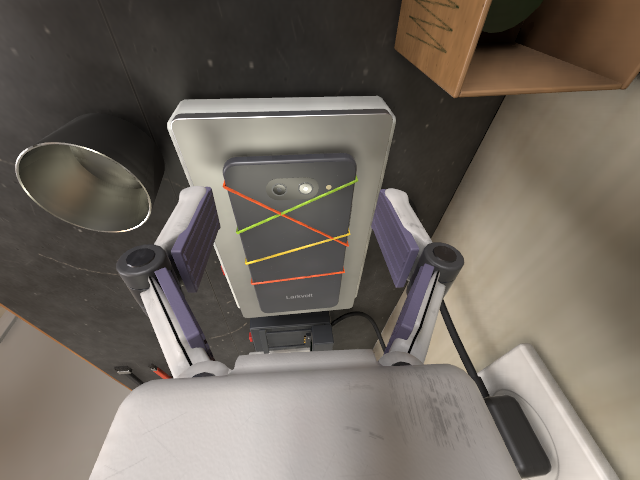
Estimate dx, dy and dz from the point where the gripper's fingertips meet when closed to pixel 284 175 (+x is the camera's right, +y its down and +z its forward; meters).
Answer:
(-0.009, -0.023, 0.014)

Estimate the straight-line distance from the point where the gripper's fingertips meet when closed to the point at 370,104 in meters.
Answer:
0.082

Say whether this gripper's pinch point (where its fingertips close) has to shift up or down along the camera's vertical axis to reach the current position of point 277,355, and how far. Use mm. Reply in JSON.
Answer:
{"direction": "down", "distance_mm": 39}

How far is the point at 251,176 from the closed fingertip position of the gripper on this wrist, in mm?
36

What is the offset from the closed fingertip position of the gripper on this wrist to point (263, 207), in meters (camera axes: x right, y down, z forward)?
(-0.023, -0.007, 0.028)

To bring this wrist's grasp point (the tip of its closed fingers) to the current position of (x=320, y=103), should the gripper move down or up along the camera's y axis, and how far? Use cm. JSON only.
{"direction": "up", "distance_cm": 6.7}

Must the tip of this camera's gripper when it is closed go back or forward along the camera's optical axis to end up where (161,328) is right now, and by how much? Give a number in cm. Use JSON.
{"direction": "back", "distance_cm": 5.5}

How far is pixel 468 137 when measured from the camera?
20.6 cm

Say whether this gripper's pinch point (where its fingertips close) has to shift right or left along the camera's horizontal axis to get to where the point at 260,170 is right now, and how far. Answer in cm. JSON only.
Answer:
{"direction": "left", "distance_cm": 2.1}

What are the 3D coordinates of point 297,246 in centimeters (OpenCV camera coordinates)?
(-1.6, 0.5, 19.2)

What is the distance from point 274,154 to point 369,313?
308 millimetres

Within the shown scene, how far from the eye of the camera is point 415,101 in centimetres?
18.2

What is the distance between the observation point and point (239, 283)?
0.230 metres

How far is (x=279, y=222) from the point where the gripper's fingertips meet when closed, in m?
0.041

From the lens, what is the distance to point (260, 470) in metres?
0.042

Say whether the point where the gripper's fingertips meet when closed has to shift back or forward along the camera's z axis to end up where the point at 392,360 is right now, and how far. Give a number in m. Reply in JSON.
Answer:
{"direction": "back", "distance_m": 0.065}

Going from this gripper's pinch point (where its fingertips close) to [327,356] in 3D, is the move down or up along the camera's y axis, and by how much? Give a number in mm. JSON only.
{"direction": "down", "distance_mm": 39}

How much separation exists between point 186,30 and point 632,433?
0.950 feet

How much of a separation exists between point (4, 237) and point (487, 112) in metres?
0.391

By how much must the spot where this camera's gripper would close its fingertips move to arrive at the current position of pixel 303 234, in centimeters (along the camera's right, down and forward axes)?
(0.0, 0.9, 4.9)
